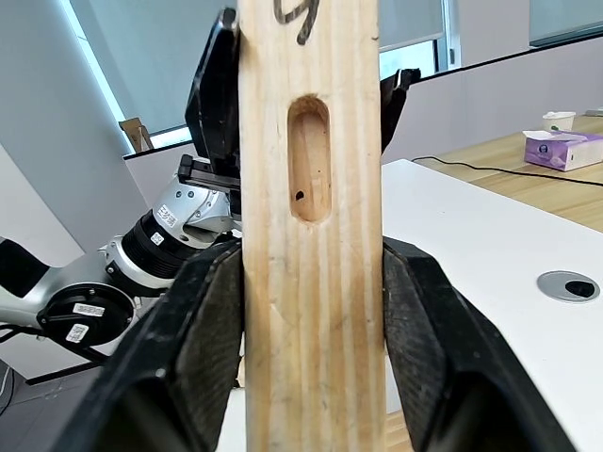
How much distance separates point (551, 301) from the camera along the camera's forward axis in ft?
1.094

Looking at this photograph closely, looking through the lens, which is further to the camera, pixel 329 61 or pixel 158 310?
pixel 329 61

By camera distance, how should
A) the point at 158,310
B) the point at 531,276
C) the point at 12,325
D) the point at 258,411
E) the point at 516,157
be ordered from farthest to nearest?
the point at 516,157, the point at 531,276, the point at 12,325, the point at 258,411, the point at 158,310

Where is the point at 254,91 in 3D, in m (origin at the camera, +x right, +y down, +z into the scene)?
(-0.016, -0.042, 0.085)

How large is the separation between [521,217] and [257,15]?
1.885ft

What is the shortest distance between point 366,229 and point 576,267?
439mm

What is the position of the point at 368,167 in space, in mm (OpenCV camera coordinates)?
(18, -20, 85)

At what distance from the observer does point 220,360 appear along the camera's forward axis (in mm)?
68

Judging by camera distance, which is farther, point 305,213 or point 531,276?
point 531,276

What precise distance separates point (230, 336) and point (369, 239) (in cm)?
4.7

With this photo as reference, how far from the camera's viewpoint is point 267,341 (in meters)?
0.082

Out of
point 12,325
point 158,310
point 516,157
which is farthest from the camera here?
point 516,157

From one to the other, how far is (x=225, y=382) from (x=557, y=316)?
0.386 metres

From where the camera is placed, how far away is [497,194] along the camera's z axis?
0.608 metres

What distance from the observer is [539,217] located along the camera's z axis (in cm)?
49.3

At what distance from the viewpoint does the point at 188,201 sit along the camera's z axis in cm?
23.3

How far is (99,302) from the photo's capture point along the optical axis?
0.252 m

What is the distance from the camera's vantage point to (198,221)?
232 mm

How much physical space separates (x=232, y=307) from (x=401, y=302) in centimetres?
4.4

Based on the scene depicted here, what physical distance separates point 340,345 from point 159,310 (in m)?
0.049

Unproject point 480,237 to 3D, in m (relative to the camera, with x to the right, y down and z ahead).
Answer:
(0.290, 0.006, 0.484)

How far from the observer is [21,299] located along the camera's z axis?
24.7 centimetres

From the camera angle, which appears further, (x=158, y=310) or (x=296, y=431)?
(x=296, y=431)
